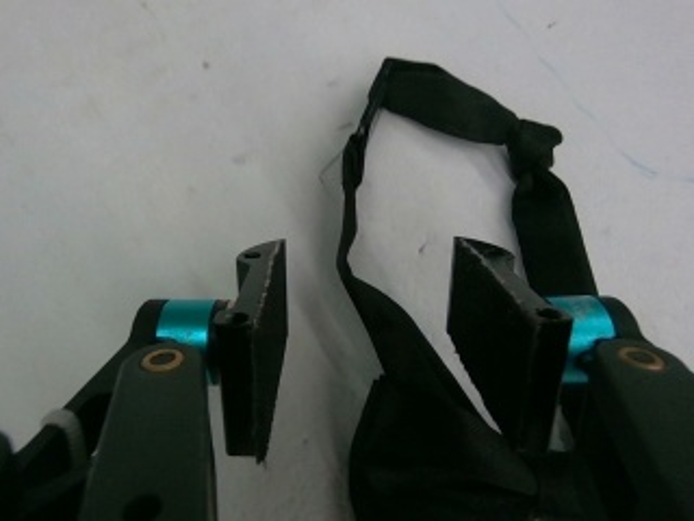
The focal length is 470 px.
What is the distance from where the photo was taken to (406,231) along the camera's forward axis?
0.135 metres

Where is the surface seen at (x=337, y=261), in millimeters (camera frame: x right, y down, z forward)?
(-3, 0, 125)

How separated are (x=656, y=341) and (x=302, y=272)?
10.5 cm

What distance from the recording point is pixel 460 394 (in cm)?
10.2

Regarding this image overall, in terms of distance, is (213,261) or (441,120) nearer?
(213,261)

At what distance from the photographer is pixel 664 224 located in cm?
15.4

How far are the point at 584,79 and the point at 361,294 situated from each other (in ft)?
0.369

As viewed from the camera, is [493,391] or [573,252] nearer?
[493,391]

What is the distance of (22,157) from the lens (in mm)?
118

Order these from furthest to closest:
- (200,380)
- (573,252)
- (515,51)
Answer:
(515,51), (573,252), (200,380)

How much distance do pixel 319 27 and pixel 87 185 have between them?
0.085m

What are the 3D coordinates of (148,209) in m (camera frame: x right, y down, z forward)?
(-0.052, -0.013, 0.121)

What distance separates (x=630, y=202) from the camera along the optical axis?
15.4 centimetres

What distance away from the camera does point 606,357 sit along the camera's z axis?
0.067 m

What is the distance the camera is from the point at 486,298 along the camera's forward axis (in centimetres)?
8.5

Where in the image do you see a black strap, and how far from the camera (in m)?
[469,111], 0.139 m

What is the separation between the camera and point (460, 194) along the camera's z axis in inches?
5.58

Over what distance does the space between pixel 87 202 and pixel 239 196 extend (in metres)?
0.039
